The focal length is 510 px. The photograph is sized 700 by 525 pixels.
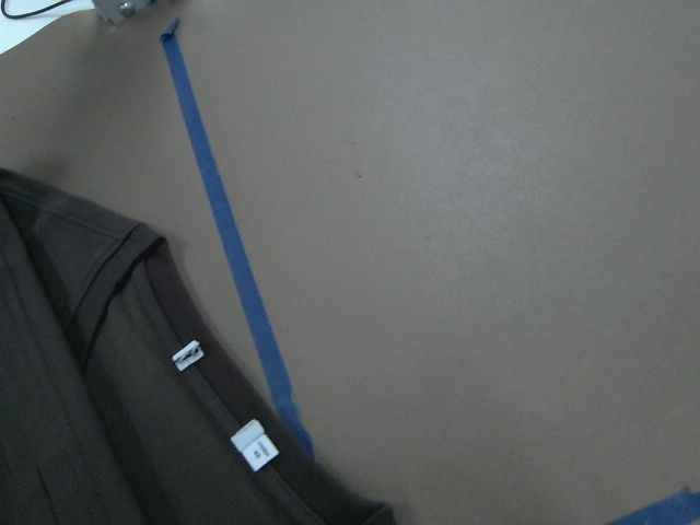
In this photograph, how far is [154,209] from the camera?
0.914ft

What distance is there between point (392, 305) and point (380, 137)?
0.311 ft

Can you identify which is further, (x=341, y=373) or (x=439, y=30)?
(x=439, y=30)

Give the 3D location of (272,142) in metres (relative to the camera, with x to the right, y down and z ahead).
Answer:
(-0.044, -0.066, 0.282)

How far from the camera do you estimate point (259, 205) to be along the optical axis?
0.267 metres

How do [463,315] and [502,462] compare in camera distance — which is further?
[463,315]

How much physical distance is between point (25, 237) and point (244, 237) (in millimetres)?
131

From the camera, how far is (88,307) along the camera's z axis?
0.854 feet

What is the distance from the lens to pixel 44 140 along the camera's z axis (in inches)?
12.43

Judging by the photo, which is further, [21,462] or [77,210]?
[77,210]

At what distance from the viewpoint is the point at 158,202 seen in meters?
0.280

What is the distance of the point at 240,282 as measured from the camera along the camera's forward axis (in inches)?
9.89

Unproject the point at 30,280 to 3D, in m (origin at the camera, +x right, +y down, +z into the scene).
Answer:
(-0.174, 0.011, 0.273)

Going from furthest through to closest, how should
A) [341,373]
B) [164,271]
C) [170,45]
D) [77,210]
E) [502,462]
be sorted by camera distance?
[170,45] → [77,210] → [164,271] → [341,373] → [502,462]

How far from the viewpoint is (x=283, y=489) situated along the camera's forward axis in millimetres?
207

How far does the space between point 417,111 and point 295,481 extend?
0.193 m

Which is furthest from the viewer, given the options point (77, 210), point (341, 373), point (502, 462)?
point (77, 210)

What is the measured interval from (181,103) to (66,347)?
154 mm

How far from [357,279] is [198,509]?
0.120 meters

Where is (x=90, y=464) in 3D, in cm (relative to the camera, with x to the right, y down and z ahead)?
(-11.7, 9.1, 22.5)

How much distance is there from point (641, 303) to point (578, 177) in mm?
66

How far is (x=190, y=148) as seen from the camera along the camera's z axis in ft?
0.956

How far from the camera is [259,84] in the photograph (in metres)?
0.301
